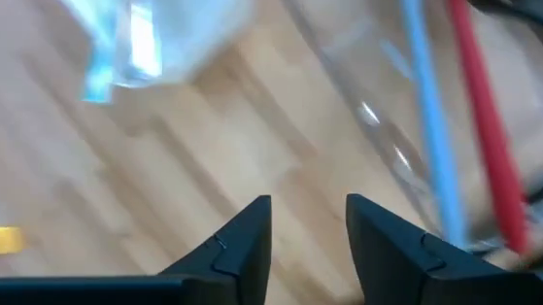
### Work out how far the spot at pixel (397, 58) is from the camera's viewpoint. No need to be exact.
29 cm

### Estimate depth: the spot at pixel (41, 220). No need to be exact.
37 cm

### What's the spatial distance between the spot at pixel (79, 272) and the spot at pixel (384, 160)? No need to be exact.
36 cm

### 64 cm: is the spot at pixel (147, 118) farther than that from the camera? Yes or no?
no

